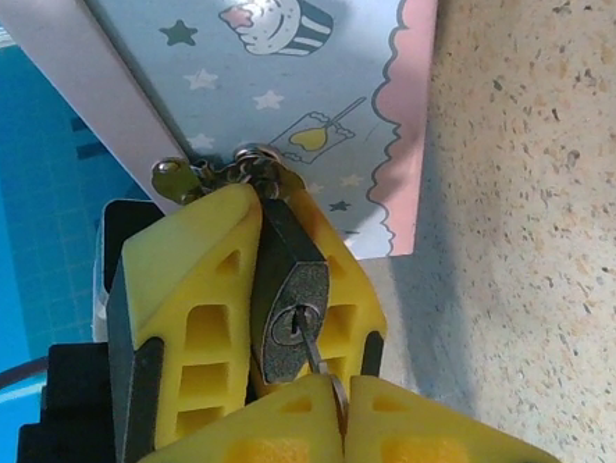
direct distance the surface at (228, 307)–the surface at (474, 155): 0.112 metres
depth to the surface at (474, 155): 0.189 metres
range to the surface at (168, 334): 0.114 metres
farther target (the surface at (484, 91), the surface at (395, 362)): the surface at (395, 362)
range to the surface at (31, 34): 0.103 metres
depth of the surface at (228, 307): 0.119 metres
